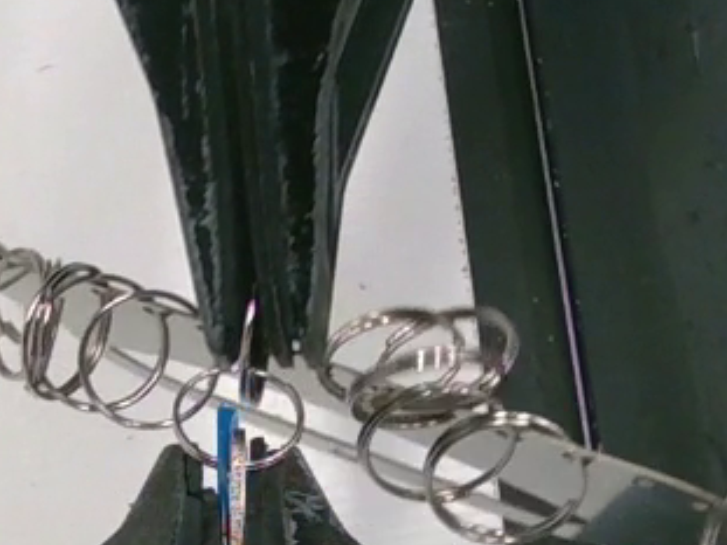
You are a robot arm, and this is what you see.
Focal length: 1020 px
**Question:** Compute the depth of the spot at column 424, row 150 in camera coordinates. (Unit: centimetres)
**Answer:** 41.7 cm

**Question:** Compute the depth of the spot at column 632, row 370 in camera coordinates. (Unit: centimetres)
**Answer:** 38.9 cm

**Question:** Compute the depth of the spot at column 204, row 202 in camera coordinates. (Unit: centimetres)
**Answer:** 13.4 cm

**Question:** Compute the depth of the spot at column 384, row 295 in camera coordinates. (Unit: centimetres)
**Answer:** 40.1 cm

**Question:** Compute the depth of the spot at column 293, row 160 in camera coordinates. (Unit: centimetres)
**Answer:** 13.2 cm

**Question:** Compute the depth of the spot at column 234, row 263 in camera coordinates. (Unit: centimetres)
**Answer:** 13.7 cm

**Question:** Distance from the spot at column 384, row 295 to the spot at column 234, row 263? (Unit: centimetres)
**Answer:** 26.5 cm

